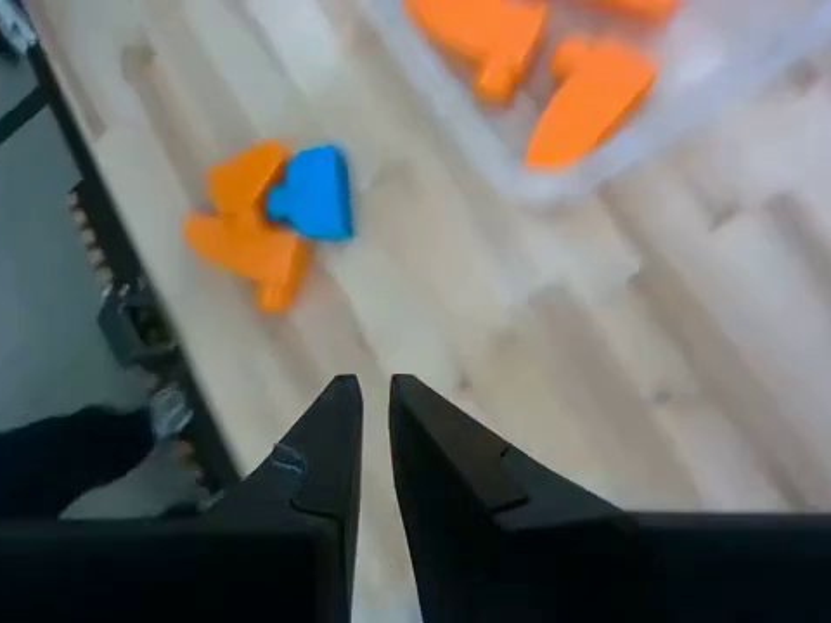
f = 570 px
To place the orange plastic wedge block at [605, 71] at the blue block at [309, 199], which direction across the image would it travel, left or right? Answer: left
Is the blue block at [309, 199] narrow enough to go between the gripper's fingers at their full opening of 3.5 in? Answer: yes
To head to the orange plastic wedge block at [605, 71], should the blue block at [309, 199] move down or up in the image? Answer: up
